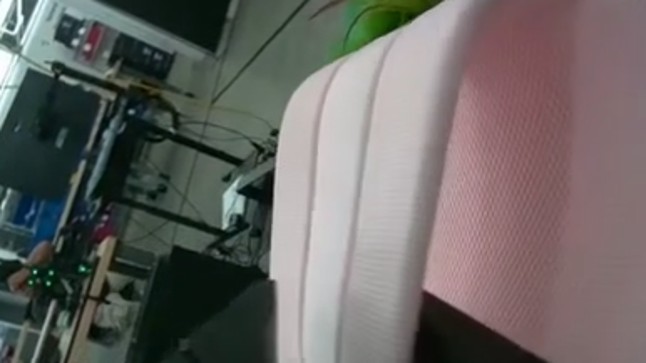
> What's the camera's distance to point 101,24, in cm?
Estimated at 447.2 cm.
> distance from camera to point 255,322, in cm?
The depth is 8.4 cm.
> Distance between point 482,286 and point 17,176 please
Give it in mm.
Roughly 2994 mm.
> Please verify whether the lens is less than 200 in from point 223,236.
yes
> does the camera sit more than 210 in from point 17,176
no
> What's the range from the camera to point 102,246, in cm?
That's 279.0 cm.
